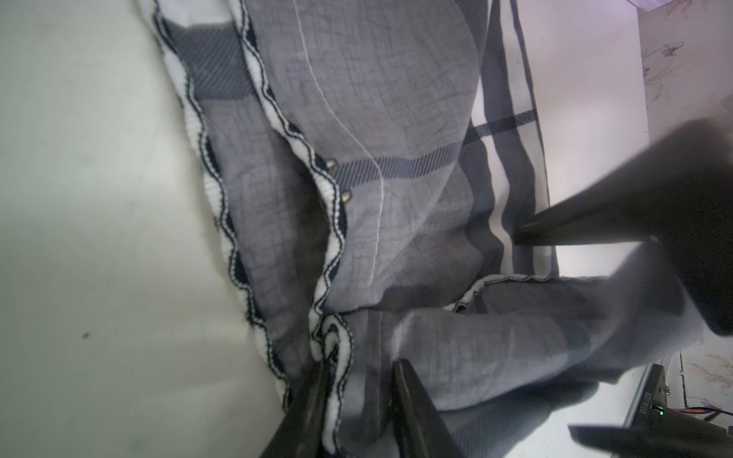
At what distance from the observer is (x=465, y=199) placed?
0.134m

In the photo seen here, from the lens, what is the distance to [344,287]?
92 mm

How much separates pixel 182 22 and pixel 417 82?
87 mm

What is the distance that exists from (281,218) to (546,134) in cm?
22.5

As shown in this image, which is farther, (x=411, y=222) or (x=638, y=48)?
(x=638, y=48)

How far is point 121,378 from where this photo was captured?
6.7 cm

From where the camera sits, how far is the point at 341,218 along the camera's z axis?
0.280ft

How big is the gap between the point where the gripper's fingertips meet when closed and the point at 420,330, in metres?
0.026

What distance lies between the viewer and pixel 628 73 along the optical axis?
0.367m

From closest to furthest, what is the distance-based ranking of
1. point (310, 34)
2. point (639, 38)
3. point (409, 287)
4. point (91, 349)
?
point (91, 349)
point (310, 34)
point (409, 287)
point (639, 38)

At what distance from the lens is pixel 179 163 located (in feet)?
0.243

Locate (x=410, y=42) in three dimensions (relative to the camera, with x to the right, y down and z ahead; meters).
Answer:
(0.021, -0.077, 0.115)

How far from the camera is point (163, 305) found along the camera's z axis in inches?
2.84

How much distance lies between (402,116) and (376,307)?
75 millimetres

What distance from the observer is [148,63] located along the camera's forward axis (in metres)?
0.070

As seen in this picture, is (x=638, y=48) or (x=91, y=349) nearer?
(x=91, y=349)

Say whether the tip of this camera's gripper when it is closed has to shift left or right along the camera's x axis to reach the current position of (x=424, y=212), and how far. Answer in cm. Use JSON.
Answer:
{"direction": "right", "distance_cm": 2.6}

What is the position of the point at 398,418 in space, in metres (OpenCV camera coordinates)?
(0.011, 0.056, 0.079)

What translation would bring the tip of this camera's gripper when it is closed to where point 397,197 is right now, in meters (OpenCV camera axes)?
(0.013, -0.061, 0.005)

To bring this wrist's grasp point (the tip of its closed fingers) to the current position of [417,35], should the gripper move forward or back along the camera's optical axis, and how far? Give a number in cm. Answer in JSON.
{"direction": "forward", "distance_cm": 2.1}

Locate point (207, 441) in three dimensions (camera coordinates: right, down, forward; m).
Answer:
(-0.047, 0.060, 0.077)

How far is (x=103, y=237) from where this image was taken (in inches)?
2.58

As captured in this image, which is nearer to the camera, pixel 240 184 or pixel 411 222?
pixel 240 184

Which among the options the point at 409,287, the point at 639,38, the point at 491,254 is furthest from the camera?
the point at 639,38

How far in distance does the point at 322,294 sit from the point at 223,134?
0.188 feet

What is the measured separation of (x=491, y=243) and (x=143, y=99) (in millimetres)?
159
